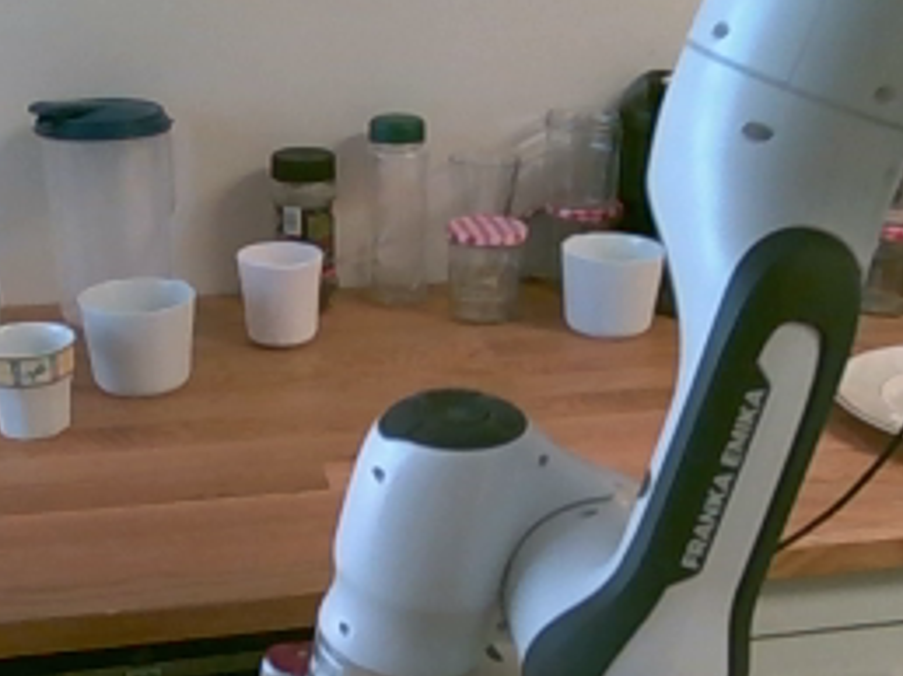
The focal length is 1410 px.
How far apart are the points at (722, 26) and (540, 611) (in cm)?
25.7
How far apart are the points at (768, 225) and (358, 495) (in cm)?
23.3
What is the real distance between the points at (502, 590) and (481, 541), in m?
0.046
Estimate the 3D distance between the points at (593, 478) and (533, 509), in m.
0.035
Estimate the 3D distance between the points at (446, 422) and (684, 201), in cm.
15.3
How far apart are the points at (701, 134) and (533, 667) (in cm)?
23.4
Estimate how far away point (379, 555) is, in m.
0.673
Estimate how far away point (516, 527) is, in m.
0.677
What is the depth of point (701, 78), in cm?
58.3
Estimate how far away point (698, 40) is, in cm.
58.6
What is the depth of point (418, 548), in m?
0.663
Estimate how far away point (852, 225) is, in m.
0.567
